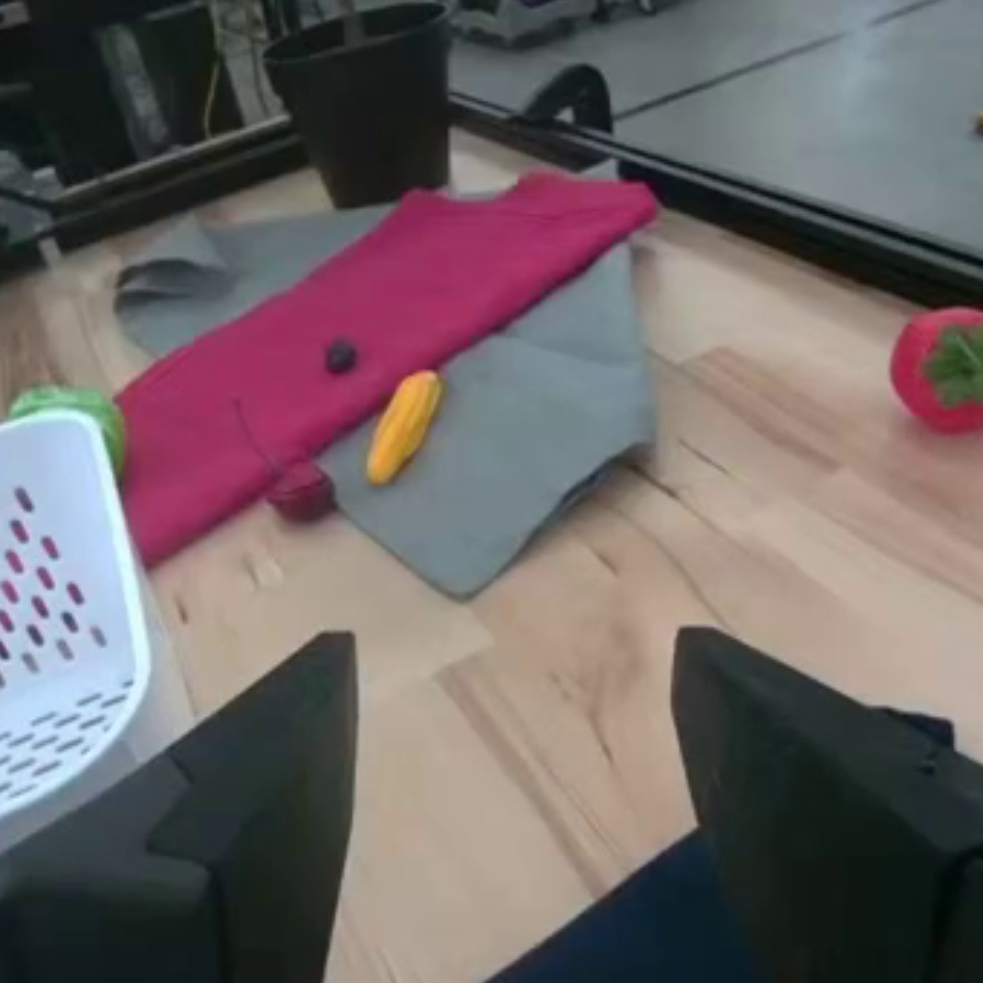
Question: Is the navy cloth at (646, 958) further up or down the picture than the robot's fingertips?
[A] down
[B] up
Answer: [A]

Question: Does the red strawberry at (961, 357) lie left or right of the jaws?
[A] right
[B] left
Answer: [A]

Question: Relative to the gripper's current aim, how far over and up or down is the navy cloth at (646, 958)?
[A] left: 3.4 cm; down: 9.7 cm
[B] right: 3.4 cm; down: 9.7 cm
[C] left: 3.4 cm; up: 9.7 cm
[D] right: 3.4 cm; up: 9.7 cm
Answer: [B]

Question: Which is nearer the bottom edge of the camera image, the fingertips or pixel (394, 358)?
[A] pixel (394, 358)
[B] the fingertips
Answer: [B]

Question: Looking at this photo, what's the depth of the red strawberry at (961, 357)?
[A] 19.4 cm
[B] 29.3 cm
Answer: [B]

